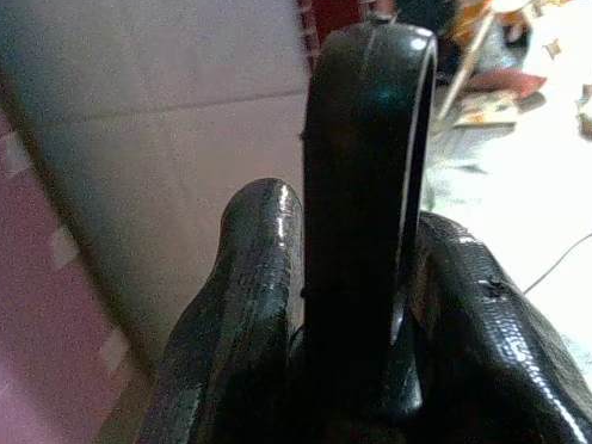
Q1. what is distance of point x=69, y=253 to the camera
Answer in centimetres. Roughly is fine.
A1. 54 centimetres from the camera.

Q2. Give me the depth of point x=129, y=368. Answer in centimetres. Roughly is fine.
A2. 62 centimetres.

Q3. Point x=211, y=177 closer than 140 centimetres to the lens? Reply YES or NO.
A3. YES

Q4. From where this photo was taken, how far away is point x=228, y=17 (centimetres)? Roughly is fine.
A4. I'd estimate 46 centimetres.

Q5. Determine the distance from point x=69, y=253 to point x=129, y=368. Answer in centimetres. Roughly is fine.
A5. They're about 17 centimetres apart.

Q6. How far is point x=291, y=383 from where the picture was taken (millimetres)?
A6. That's 67 millimetres.

